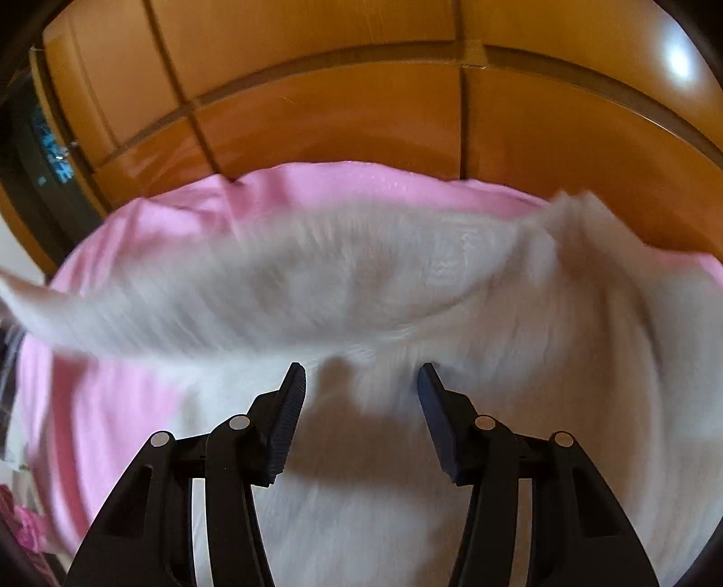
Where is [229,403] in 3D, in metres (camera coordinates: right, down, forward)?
(-0.085, 0.069, 0.156)

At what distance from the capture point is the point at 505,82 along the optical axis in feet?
0.475

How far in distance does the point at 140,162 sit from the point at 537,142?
0.686m

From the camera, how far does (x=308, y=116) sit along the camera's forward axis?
24.5 centimetres

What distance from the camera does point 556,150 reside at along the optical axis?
0.166 metres

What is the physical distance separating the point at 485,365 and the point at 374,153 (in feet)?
0.735

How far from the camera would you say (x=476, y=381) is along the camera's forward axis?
0.456 ft

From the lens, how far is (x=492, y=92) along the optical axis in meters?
0.158

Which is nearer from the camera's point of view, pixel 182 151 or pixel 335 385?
pixel 335 385

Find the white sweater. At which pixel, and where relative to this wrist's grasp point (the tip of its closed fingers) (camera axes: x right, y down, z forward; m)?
(519, 369), offset (0.092, 0.005, 0.010)

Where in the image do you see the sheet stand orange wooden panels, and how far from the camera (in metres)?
(339, 113), 0.231 metres

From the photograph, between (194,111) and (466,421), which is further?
(194,111)

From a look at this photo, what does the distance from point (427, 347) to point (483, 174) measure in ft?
0.575

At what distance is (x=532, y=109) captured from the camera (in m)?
0.151

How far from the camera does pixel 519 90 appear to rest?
0.144 metres

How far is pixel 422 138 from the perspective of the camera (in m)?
0.222

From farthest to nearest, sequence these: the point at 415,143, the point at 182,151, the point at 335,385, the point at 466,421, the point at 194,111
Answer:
the point at 182,151, the point at 194,111, the point at 415,143, the point at 335,385, the point at 466,421

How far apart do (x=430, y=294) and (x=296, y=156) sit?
236 millimetres

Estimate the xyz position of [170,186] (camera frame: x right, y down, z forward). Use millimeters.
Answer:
(-389, -228, 432)
